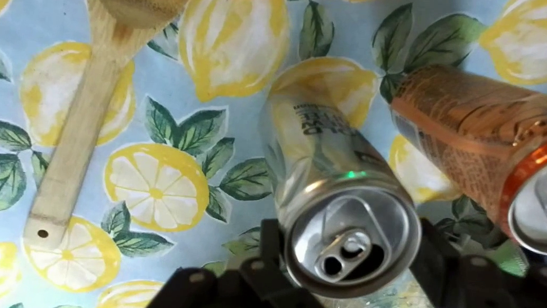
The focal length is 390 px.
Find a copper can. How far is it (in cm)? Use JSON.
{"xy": [506, 127], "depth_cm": 16.8}
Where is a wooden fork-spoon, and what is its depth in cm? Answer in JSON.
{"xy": [72, 143], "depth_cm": 27.1}
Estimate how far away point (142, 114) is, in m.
0.270
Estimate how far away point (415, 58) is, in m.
0.269
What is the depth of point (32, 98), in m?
0.260
